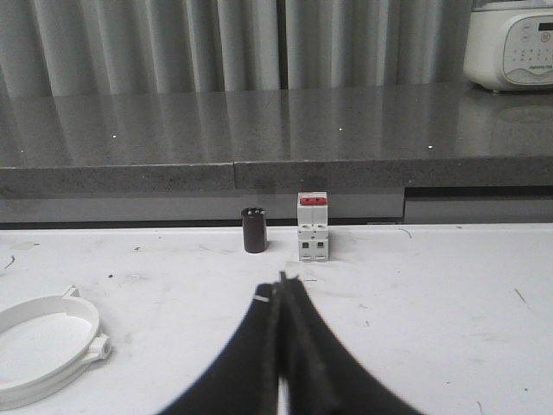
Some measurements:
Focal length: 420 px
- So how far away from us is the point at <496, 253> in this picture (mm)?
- 505 millimetres
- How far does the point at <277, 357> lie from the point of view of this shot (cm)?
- 8.0 centimetres
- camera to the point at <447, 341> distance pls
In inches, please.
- 14.8 inches
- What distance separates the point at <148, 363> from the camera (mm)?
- 372 millimetres
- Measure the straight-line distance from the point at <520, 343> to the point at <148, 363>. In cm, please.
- 32.2 centimetres
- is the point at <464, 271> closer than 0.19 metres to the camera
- No
